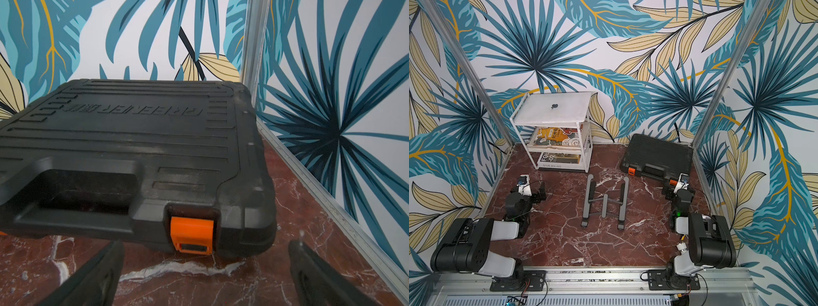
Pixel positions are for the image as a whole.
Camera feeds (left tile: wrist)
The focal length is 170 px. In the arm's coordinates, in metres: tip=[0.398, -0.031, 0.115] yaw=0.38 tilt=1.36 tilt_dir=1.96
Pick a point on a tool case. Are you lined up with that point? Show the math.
Tool case: pixel (123, 133)
Where the gripper would land, going straight down: (208, 302)
Gap right in the picture ~ -0.105 m
Gap up in the picture ~ 0.138 m
Picture right, in the arm's axes = (cos(yaw), sin(yaw)) = (cos(0.38), sin(0.38)) = (0.929, 0.371)
Picture up, in the arm's axes = (-sin(yaw), cos(yaw)) = (-0.371, 0.929)
Move = gap right * picture right + gap up * picture up = -0.105 * (0.929, 0.371) + 0.138 * (-0.371, 0.929) = (-0.149, 0.089) m
Target = tip + move = (0.398, -0.031) + (-0.149, 0.089) = (0.249, 0.058) m
Length of the move = sqrt((-0.149)**2 + 0.089**2) = 0.174 m
Lined up (within 0.02 m)? 0.174 >= 0.02, so no
